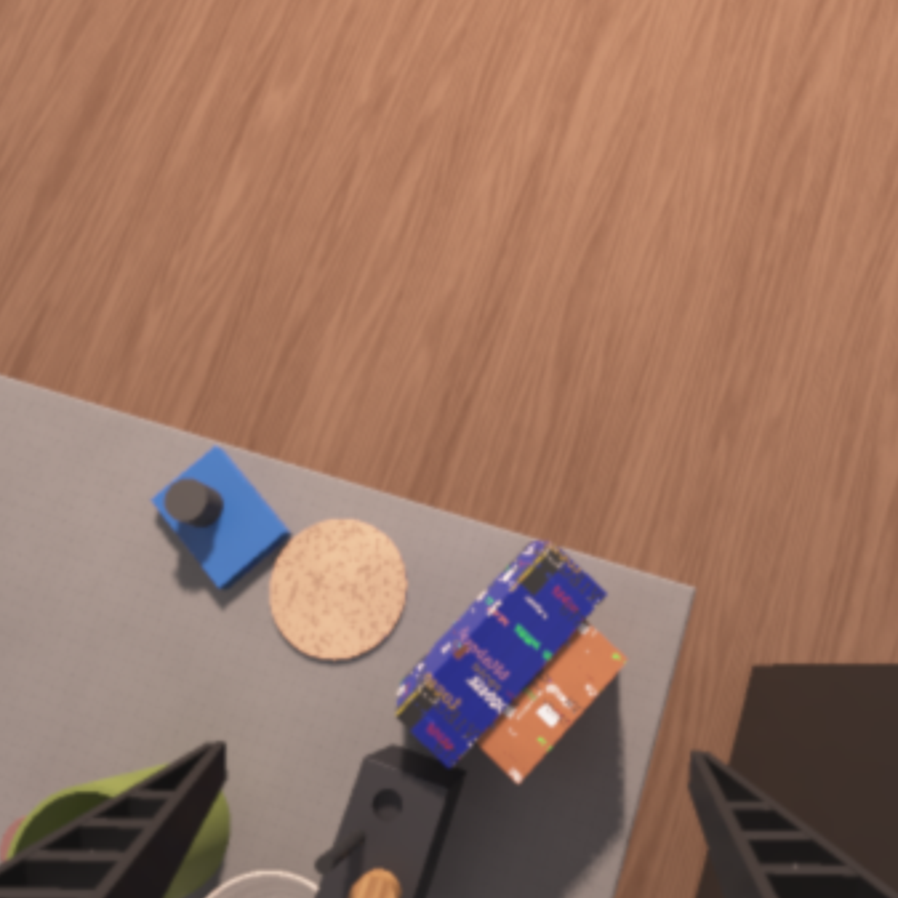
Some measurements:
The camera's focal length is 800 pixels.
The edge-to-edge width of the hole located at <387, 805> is 1.6 centimetres.
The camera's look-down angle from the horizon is 72 degrees.
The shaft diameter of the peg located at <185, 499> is 2.8 centimetres.
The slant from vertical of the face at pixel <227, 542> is 90 degrees.
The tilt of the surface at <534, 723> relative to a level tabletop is 0 degrees.
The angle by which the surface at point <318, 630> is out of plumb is 90 degrees.
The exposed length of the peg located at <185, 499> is 2.5 centimetres.
